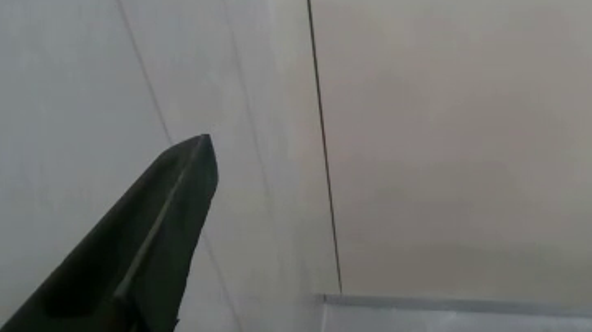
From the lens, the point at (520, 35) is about 19 inches away.
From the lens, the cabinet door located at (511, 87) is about 21 inches away.
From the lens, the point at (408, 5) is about 19 inches away.
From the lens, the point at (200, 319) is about 14 inches away.
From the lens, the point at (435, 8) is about 19 inches away.
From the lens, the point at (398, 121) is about 23 inches away.
